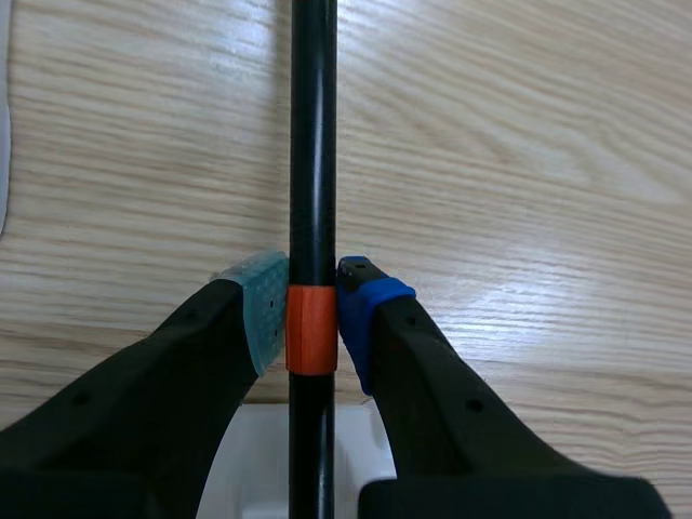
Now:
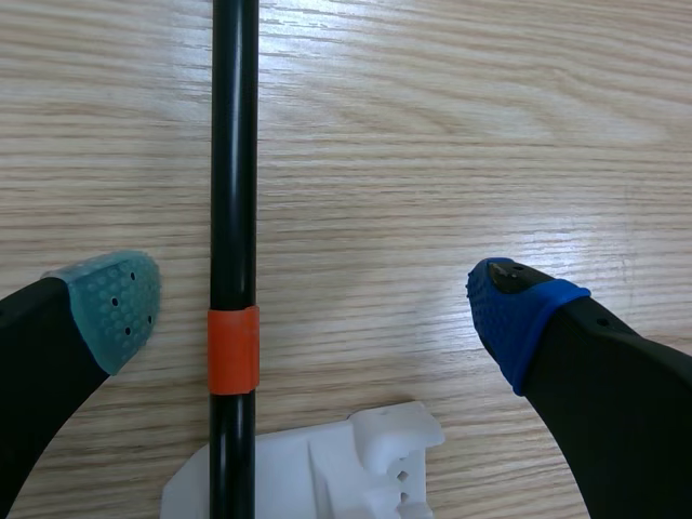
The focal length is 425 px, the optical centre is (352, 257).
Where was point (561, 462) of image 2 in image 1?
hidden
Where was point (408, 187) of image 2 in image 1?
[458, 203]
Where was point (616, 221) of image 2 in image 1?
[626, 268]
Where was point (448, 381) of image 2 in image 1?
hidden
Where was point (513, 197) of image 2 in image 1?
[544, 230]
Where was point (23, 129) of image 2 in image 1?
[133, 81]
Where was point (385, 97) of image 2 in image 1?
[455, 119]
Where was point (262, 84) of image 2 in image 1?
[350, 84]
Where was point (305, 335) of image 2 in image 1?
hidden
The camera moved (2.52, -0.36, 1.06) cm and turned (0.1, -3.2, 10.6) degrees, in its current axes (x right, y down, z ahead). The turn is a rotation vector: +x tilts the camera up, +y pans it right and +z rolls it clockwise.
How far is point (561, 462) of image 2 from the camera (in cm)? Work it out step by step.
Match in image 1: hidden, so can't triangulate
Depth by eye ≈ 17.7 cm
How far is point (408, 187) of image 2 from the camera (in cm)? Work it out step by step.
Match in image 1: (458, 203)
Lens distortion: small
Without the rotation = (458, 203) rotated by (-0.1, 3.2, -10.6) degrees = (471, 182)
Disparity in x = 471 − 408 = 63 px
Pixels from centre = 471 − 352 = 119 px
Depth = (focal length × move right − pixels from centre × move ahead) ÷ disparity = (425 × 2.52 − 119 × 1.06) ÷ 63 = (1071 − 126.14) ÷ 63 = 944.86 ÷ 63 = 15.0 cm
